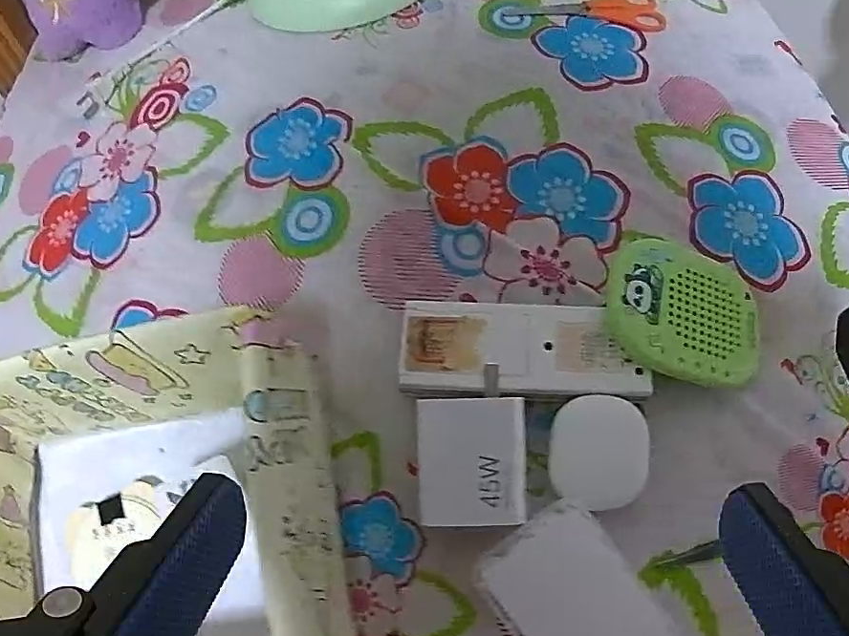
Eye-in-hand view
**The green speaker near column 682, row 310 is fixed in place; which horizontal direction should the yellow patterned box near column 282, row 507 be shifted to reach it?**
right

**Relative to the long white box near column 520, row 348, where is the white rounded puck near column 598, row 452 along the camera's left/right, up/down and forward/back axes? Report lengths in inches.**
right by 1.4 / down by 1.9 / back by 0.7

**Does the long white box near column 520, row 348 span less than 4 inches in width? Reply YES or NO.**
YES.

**Picture-wise, does getting the green speaker near column 682, row 310 to the flat white box near column 575, row 614 require moving it down or up?**
down

**The long white box near column 520, row 348 is the goal; which way does the yellow patterned box near column 282, row 507 move relative to the camera: farther or closer?**
farther

**Which side of the image should the flat white box near column 575, row 614 move toward to become horizontally centred?**
left

